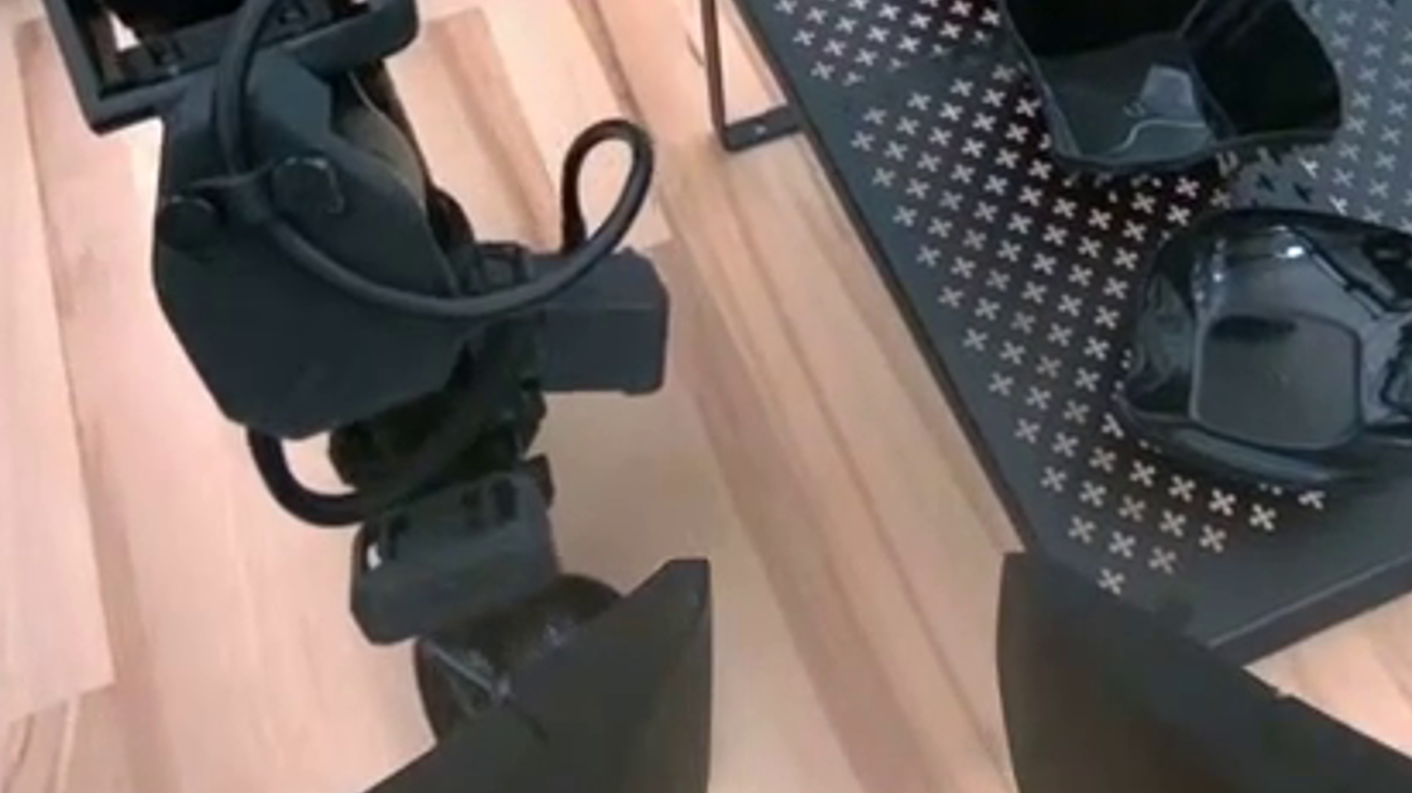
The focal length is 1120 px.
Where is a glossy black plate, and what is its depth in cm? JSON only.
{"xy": [1303, 375], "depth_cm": 31.2}
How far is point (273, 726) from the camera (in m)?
0.420
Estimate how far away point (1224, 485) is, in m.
0.309
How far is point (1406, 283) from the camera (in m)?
0.306
